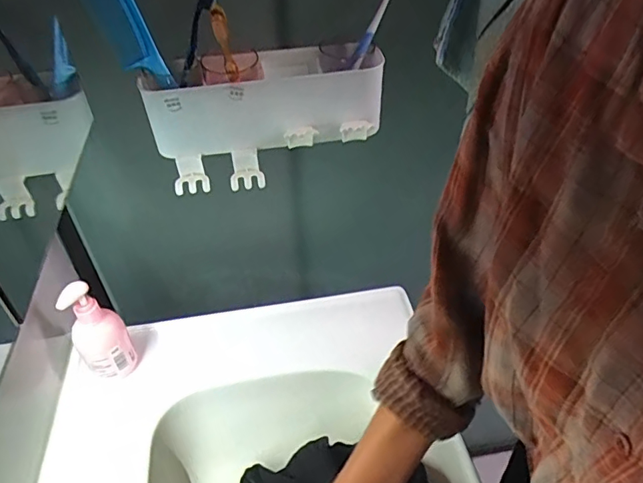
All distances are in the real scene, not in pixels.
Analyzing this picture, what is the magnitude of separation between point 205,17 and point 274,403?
481 millimetres

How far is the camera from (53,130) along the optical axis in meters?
0.551

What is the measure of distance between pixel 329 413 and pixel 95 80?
19.94 inches

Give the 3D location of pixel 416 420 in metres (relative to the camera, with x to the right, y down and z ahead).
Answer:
(0.082, 0.155, 0.442)

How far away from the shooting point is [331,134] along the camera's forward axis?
58.6cm

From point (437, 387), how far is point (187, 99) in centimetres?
37.6

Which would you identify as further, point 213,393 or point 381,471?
point 213,393

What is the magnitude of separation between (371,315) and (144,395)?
34.4cm

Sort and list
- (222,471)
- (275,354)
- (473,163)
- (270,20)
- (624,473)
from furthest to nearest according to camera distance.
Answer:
(275,354) > (222,471) > (270,20) > (473,163) > (624,473)

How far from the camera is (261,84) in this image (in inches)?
21.45

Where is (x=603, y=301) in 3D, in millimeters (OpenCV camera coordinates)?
(135, 29, 244)

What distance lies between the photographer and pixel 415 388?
1.441ft

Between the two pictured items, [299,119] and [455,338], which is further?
[299,119]

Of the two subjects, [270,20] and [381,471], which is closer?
[381,471]

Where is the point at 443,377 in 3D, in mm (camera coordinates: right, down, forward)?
(102, 114, 428)

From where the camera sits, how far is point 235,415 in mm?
678

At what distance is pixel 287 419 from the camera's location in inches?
27.13

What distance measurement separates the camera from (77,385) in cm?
66.8

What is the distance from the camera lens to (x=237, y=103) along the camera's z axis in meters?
0.547

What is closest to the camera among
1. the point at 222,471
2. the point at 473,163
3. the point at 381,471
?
the point at 473,163

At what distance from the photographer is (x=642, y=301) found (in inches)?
8.74

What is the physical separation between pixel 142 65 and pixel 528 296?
45.3 centimetres

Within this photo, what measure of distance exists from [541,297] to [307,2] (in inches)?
20.48
